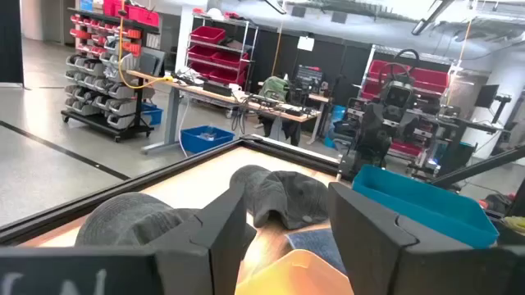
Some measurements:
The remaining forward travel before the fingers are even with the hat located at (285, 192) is 13 inches.
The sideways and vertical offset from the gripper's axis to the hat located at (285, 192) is 1 inch to the right and 7 inches down.
